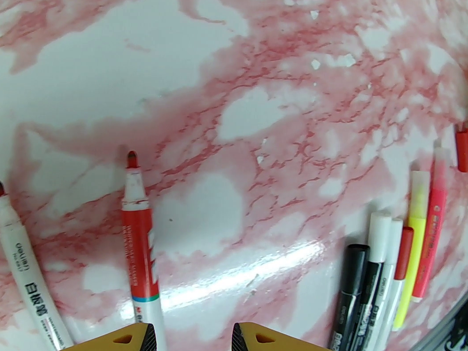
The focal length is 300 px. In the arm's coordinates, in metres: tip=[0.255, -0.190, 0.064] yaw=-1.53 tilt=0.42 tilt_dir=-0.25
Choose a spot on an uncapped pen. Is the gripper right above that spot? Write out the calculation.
Uncapped pen: pixel (142, 243)
Where the gripper would land: (161, 266)
Offset right in the picture ≈ -0.009 m
Offset up in the picture ≈ 0.016 m
Picture right, in the arm's axes = (cos(yaw), sin(yaw)) = (cos(-1.53), sin(-1.53)) = (0.041, -0.999)
Picture up, in the arm's axes = (-sin(yaw), cos(yaw)) = (0.999, 0.041)
Move = offset right × picture right + offset up × picture up = -0.009 × (0.041, -0.999) + 0.016 × (0.999, 0.041) = (0.016, 0.010) m
New position = tip + move = (0.255, -0.190) + (0.016, 0.010) = (0.271, -0.180) m
Length of the move = √(0.016² + 0.010²) = 0.019 m
Lined up (within 0.02 m)? 0.019 < 0.02, so yes
